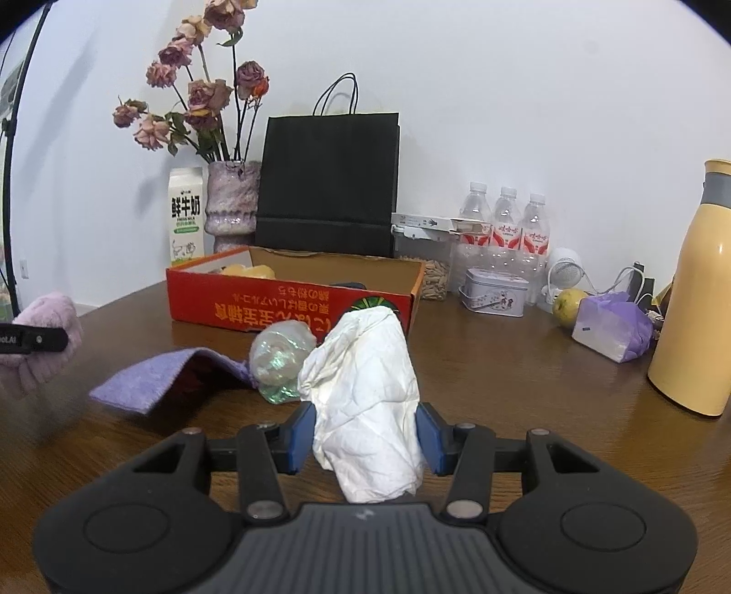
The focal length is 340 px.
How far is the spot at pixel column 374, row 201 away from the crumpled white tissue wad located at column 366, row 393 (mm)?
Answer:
472
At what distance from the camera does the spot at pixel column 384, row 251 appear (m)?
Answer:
0.566
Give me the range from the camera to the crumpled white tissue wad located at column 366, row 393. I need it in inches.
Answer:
5.3
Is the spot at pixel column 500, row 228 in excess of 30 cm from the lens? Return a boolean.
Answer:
True
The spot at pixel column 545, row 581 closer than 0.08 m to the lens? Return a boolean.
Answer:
True
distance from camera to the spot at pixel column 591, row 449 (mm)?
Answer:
222
